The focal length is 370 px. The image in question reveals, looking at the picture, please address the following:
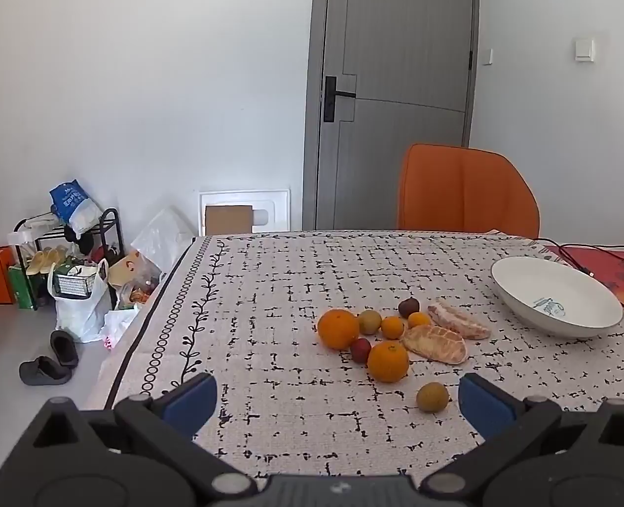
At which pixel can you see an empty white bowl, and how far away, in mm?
(558, 295), 455 mm

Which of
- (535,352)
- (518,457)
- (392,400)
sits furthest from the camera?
(535,352)

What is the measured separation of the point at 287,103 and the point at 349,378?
64.10 inches

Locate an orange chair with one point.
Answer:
(467,192)

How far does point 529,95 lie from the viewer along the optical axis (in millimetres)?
1273

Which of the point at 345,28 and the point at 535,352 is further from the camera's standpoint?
the point at 345,28

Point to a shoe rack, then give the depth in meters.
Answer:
(87,232), 1.661 meters

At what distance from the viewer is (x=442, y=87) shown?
1.717 meters

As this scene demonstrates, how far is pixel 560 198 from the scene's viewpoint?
3.786ft

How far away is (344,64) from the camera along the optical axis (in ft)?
5.378

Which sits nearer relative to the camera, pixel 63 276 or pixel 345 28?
pixel 63 276

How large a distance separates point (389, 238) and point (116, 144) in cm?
164.2

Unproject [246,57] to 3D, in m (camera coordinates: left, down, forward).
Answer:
(0.329, -0.959, 1.591)

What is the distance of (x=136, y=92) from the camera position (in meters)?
1.585

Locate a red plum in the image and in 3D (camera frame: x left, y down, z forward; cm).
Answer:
(361, 349), at (-4.6, 9.1, 33.5)

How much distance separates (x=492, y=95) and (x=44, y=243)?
8.271ft

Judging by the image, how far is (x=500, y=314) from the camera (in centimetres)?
42.1

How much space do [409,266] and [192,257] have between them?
339mm

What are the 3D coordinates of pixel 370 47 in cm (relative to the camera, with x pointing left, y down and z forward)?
(-26.8, -104.0, 161.3)

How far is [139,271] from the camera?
5.517ft

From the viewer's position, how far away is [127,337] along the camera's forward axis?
0.364 metres

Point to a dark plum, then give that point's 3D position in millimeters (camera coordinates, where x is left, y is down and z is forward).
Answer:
[409, 307], at (-112, 61, 410)
